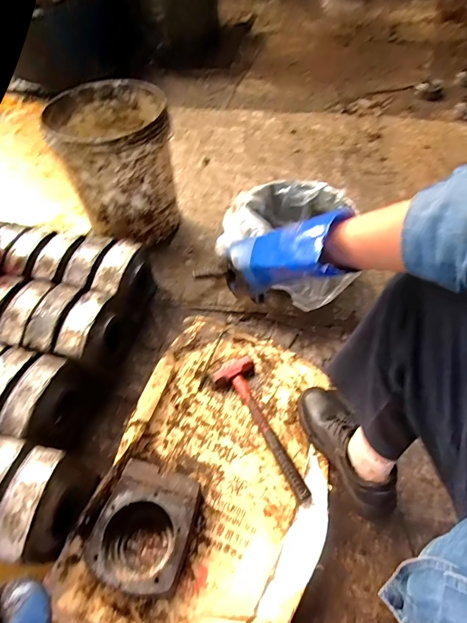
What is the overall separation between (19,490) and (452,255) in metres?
0.66

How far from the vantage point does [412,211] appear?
330 millimetres

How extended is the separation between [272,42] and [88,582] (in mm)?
2081

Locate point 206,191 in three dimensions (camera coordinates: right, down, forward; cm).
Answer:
(-8.7, -38.3, 114.1)

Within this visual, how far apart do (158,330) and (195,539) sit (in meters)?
0.47

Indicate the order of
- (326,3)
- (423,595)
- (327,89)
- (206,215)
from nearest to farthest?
(423,595)
(206,215)
(327,89)
(326,3)

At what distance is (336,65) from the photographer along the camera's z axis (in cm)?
139.5

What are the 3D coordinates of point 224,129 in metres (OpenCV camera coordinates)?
(-0.033, -0.675, 1.321)

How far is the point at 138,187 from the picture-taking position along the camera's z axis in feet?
2.87

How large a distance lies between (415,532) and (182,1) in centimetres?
186.5

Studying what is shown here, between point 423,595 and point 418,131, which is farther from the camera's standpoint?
point 418,131

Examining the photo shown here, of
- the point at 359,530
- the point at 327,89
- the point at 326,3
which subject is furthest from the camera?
the point at 326,3

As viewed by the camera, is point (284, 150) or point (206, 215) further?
point (284, 150)

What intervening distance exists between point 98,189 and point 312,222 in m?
0.63

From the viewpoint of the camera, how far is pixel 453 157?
1113 millimetres

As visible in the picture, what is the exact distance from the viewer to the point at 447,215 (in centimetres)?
30.9

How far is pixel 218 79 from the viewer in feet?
4.85

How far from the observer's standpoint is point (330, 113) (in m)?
1.31

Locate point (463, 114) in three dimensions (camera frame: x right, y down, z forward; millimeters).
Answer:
(767, -657, 1187)

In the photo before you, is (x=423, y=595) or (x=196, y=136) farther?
(x=196, y=136)

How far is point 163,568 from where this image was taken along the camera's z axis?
564 millimetres

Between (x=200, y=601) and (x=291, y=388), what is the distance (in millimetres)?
419

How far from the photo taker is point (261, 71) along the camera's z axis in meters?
1.42
